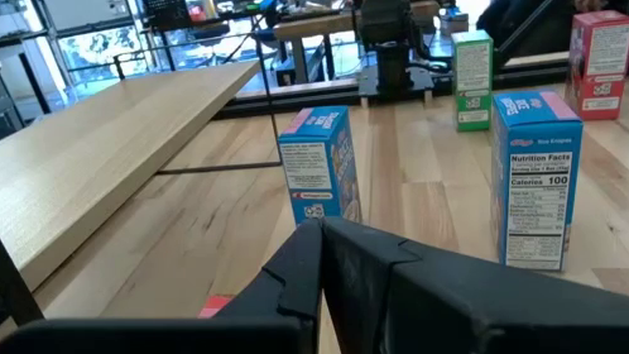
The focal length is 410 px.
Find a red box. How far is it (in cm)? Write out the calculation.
Position in the image: (603, 29)
Endpoints: (592, 119), (605, 11)
Size in the image = √((605 - 592)² + (119 - 11)²) = 109 px
Physical size ≈ 13.0 cm
Depth = focal length · physical size / size in the image = 410 · 13.0 / 109 = 48.9 cm
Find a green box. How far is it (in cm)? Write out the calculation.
Position in the image: (471, 42)
Endpoints: (472, 30), (475, 129)
Size in the image = √((475 - 472)² + (129 - 30)²) = 99 px
Physical size ≈ 12.8 cm
Depth = focal length · physical size / size in the image = 410 · 12.8 / 99 = 53.0 cm
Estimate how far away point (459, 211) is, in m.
0.397
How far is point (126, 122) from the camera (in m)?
0.350
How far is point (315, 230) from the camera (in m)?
0.092
